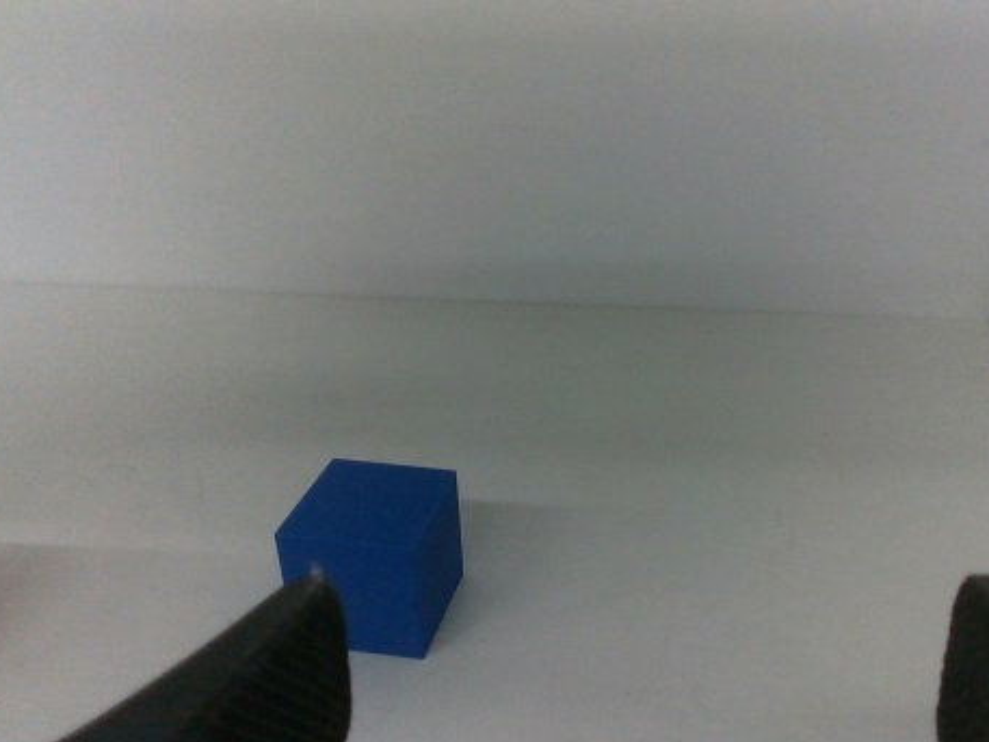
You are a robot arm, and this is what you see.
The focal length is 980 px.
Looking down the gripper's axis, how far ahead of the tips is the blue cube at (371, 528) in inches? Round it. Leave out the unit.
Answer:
8
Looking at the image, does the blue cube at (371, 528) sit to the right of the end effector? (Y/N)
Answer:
N
